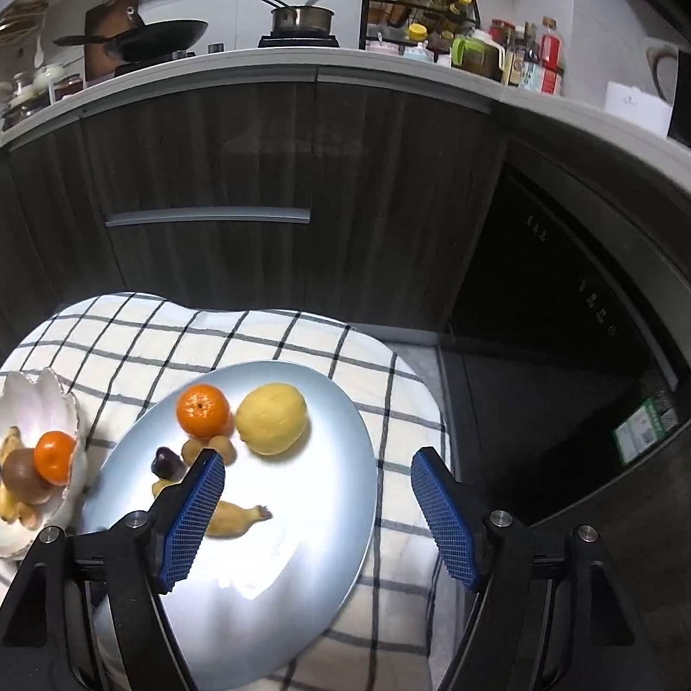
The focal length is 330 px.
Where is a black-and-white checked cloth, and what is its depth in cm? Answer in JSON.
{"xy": [185, 340], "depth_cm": 36.3}
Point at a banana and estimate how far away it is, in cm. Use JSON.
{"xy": [235, 517], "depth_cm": 22.2}
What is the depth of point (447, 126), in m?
0.496
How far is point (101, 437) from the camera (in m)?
0.277
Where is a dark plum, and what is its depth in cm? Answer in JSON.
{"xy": [167, 461], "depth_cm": 24.3}
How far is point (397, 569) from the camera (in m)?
0.220
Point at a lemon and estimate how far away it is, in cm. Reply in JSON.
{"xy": [271, 419], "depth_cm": 24.5}
